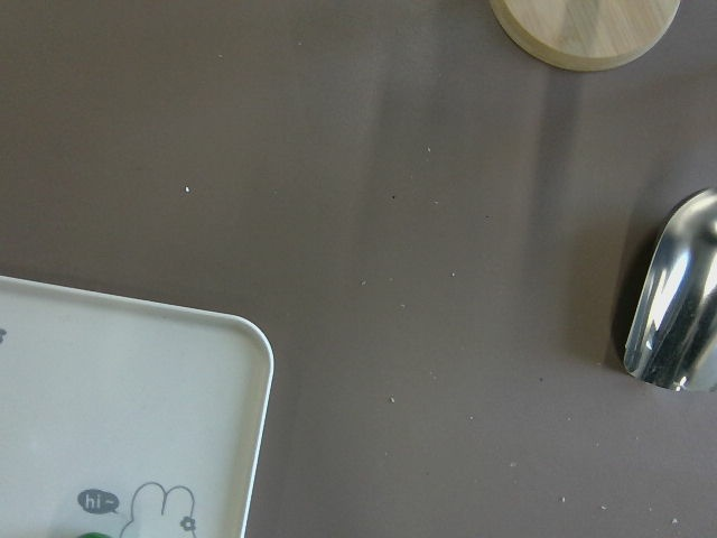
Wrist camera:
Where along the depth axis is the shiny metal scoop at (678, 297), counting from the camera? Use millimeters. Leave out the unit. 356
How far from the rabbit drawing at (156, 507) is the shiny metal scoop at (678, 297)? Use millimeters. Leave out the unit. 387
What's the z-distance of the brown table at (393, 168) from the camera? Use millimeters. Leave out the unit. 380
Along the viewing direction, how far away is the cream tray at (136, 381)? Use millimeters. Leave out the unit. 362
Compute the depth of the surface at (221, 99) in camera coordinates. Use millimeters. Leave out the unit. 381
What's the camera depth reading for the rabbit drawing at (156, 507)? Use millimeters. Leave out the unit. 355
